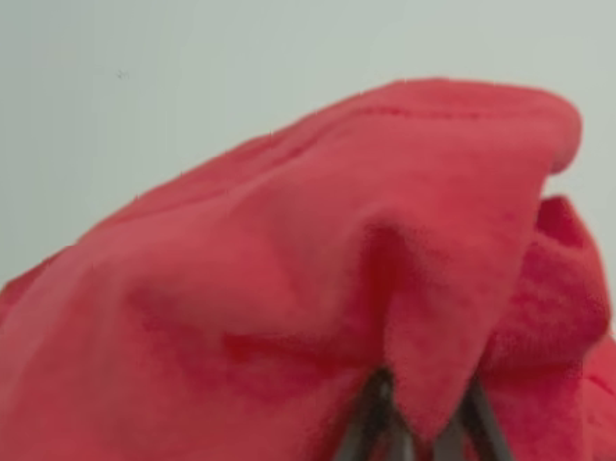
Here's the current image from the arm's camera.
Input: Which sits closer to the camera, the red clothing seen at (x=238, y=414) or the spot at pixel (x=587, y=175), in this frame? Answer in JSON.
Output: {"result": "red clothing seen at (x=238, y=414)"}
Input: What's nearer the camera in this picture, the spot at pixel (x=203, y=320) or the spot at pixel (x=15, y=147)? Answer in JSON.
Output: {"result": "spot at pixel (x=203, y=320)"}
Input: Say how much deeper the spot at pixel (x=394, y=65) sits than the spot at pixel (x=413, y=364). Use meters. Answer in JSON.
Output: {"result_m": 0.508}
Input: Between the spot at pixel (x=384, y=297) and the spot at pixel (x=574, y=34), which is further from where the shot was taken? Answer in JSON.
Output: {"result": "spot at pixel (x=574, y=34)"}
